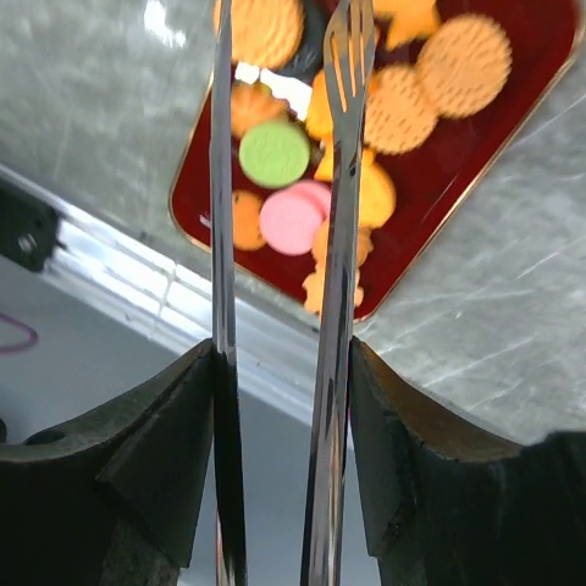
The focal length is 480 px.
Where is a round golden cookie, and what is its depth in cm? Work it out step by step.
Pixel: (465, 61)
Edges: (435, 35), (496, 96)
Size in pixels = sqrt((496 - 435)**2 + (96 - 35)**2) = 86 px
Real size ~ 4.6 cm
Depth = focal length * real size / size in pixels = 480 * 4.6 / 86 = 25.7 cm
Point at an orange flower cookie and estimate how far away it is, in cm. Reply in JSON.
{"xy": [254, 104], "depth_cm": 29.3}
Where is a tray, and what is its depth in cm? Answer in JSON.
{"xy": [543, 29], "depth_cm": 24.0}
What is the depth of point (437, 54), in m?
0.25
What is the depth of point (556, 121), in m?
0.27
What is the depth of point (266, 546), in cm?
55.0
